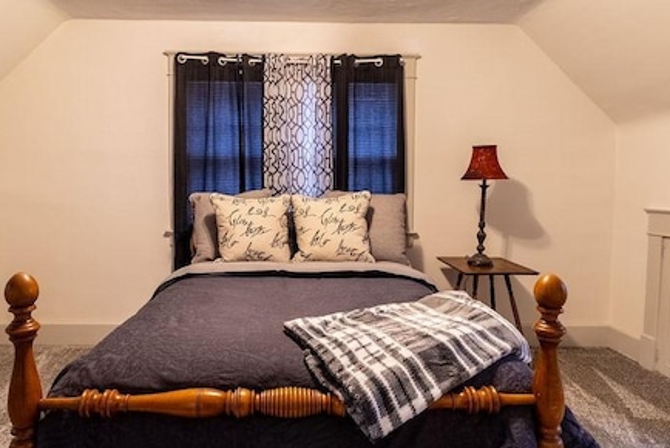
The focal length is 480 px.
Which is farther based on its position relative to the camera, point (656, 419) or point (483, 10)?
point (483, 10)

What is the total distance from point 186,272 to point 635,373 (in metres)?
2.58

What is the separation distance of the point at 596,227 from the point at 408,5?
1.93 m

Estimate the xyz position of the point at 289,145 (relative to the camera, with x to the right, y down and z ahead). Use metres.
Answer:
(-0.31, -0.51, 3.09)

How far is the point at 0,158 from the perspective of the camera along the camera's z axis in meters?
2.91

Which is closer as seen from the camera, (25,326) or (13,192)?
(25,326)

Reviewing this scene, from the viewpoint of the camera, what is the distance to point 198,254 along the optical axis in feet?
8.50

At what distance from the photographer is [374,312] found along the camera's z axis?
1472 millimetres

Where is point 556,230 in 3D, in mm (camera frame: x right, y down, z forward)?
(1464, 44, 3365)

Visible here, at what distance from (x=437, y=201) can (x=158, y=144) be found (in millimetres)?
1906

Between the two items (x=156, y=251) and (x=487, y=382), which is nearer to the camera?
(x=487, y=382)

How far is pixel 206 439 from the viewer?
1.06 m

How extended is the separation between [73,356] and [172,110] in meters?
1.67

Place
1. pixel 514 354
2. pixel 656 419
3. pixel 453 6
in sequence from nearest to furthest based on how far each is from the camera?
1. pixel 514 354
2. pixel 656 419
3. pixel 453 6

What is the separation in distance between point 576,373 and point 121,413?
2626mm

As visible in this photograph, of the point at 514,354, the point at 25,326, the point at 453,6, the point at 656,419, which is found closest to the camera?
the point at 25,326

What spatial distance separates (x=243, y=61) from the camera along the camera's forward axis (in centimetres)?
302

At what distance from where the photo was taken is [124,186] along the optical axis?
3039mm

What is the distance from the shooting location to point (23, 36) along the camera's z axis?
2705 millimetres

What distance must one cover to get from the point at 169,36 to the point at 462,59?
1938mm

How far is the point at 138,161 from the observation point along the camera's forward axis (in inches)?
120

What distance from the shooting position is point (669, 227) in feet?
9.52

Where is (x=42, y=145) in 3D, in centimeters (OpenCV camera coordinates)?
(-193, -51, 294)
